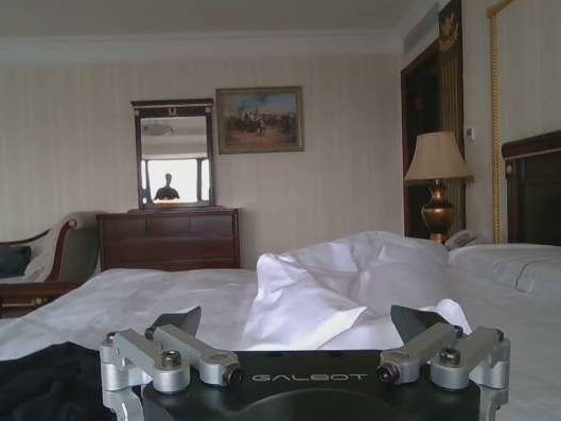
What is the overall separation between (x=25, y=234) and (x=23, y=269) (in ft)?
1.92

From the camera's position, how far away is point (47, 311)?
1283 millimetres

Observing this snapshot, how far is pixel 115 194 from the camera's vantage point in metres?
3.85

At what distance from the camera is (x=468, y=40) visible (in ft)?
8.96

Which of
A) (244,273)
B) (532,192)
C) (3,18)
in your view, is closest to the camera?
(244,273)

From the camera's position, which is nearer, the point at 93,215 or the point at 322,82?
the point at 93,215

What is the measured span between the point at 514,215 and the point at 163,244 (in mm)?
2516

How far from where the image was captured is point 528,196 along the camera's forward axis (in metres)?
2.09

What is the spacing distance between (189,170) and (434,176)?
2200 millimetres

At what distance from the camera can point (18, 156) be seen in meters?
3.79

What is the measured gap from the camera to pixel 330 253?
0.78 m

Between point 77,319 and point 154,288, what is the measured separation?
0.37 meters

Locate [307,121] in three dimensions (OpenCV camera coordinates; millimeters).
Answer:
(248, -836, 3951)

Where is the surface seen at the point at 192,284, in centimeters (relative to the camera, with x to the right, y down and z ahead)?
(-32.6, 27.6, 154.0)

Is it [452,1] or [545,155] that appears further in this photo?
[452,1]

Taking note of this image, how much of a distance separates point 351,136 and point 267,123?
800 millimetres

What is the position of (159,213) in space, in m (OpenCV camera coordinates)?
(-0.991, 0.027, 3.410)

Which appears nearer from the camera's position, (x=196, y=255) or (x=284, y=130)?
(x=196, y=255)

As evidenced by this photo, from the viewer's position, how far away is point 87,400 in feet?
1.92

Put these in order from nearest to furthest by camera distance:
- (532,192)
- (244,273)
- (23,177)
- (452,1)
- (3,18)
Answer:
(244,273), (532,192), (452,1), (3,18), (23,177)

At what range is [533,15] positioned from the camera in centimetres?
208.2

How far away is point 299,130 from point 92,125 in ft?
6.28

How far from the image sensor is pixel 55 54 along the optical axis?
3.79m
